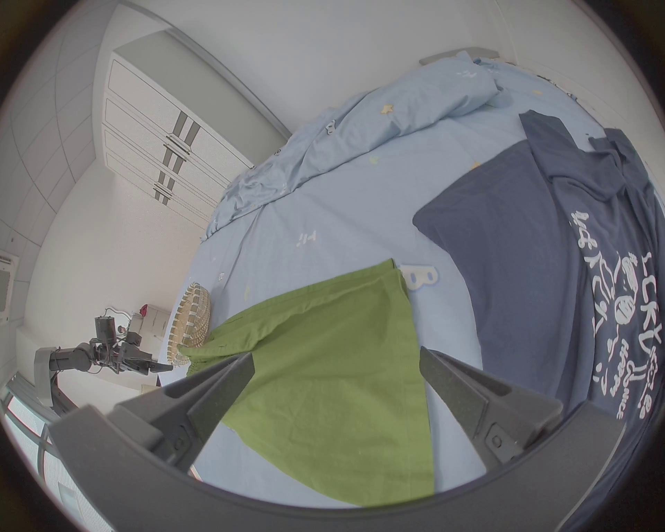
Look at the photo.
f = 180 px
**Question:** Identify the one closer to the camera: the spot at pixel (444, 302) or the spot at pixel (189, 176).
**Answer:** The spot at pixel (444, 302)

**Question:** How far is the spot at pixel (351, 253) from where the picture was taken?
**Answer:** 27.4 centimetres

**Question:** What's the spatial distance between the spot at pixel (345, 223) and the spot at pixel (189, 176)?
**Answer:** 172.9 centimetres

**Question:** Depth reading at the spot at pixel (490, 241)?
**Answer:** 14.2 centimetres

